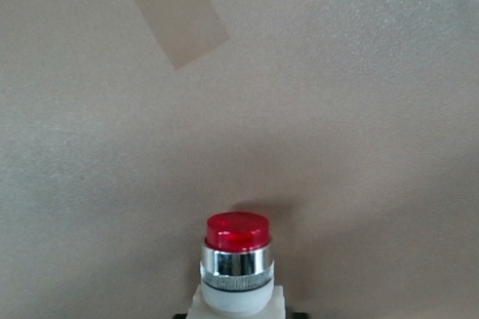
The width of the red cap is 22 millimetres.
